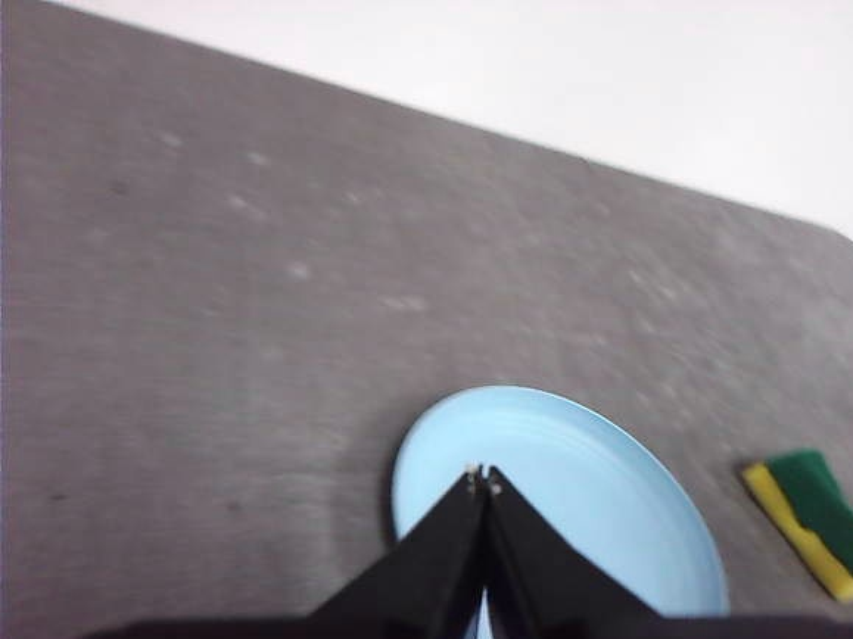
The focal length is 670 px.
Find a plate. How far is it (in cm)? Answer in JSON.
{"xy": [581, 470], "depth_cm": 43.8}
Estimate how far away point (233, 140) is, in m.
0.558
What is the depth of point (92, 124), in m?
0.493
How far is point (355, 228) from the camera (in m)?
0.541
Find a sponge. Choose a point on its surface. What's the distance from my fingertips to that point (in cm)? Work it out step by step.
Where the fingertips would meet: at (482, 489), depth ≈ 13.3 cm
Sponge: at (849, 555), depth ≈ 44.7 cm
Ahead = object depth − fingertip depth = 44.7 − 13.3 = 31.4 cm
Right of the fingertips ≈ 24.3 cm
Down from the fingertips ≈ 10.7 cm
Total distance = √(ahead² + right² + down²) = √(31.4² + 24.3² + 10.7²) = 41.1 cm
